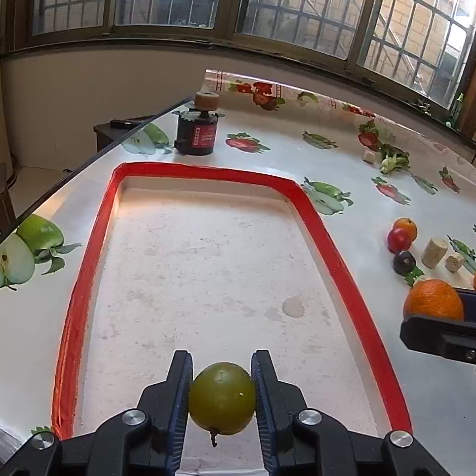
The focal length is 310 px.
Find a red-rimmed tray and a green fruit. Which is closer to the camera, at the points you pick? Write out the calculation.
Red-rimmed tray: pixel (354, 293), depth ~ 22.9 cm
Green fruit: pixel (222, 398), depth ~ 10.0 cm
Comparison: 10.0 < 22.9
Closer: green fruit
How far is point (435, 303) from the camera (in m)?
0.122
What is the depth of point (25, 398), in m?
0.150
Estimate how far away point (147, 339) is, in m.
0.195
